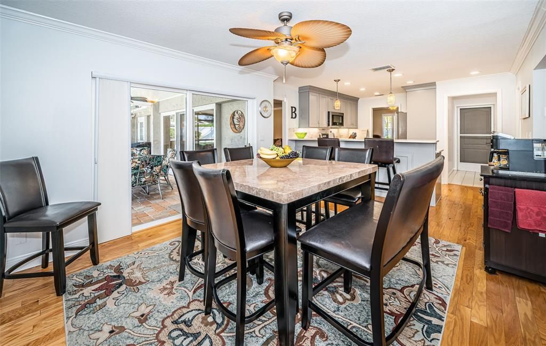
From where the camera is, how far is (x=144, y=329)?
146 centimetres

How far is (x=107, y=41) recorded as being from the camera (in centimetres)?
272

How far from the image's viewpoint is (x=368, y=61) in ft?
12.6

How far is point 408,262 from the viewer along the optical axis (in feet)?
7.16

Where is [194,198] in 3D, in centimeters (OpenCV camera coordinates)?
(-53, 17, 164)

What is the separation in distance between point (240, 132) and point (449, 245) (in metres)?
3.42

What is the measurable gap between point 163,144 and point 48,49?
1506 mm

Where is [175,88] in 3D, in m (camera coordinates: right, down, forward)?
(-1.36, -1.16, 3.37)

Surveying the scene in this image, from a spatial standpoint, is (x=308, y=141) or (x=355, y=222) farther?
(x=308, y=141)

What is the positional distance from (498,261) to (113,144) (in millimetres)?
3868

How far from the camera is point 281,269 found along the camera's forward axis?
46.3 inches

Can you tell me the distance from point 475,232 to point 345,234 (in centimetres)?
253

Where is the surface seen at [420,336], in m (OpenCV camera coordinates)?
(0.83, 0.92, 1.37)

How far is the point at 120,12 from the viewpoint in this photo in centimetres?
228

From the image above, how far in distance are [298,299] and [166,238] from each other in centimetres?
179

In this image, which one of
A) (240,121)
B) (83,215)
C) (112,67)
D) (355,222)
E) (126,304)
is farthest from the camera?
(240,121)

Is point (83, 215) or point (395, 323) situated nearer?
point (395, 323)

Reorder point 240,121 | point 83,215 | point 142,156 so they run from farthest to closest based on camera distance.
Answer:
point 240,121, point 142,156, point 83,215

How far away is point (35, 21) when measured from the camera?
89.4 inches

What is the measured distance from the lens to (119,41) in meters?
2.79

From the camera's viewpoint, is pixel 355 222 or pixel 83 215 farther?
pixel 83 215

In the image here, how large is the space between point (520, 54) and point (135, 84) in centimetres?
540

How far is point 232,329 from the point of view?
144cm
